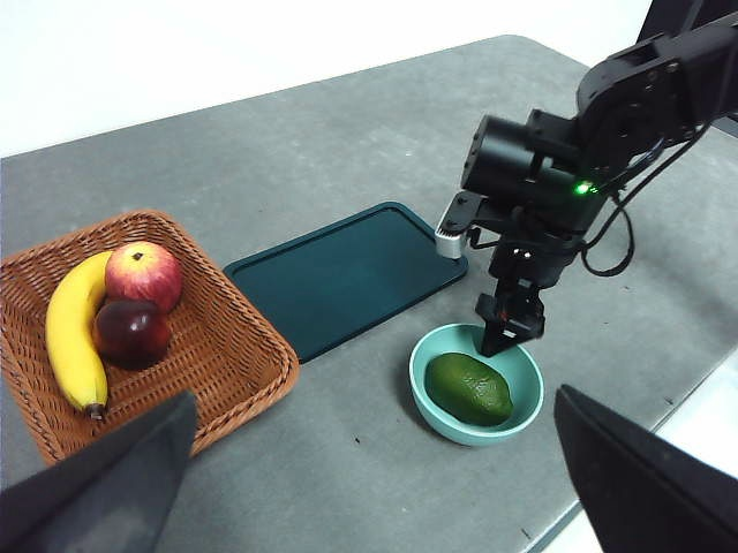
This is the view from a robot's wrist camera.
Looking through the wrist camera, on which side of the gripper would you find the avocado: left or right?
right
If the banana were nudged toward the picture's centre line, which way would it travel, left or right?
right
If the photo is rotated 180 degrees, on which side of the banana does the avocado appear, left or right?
left
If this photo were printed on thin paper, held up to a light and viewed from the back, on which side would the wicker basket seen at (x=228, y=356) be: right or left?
right
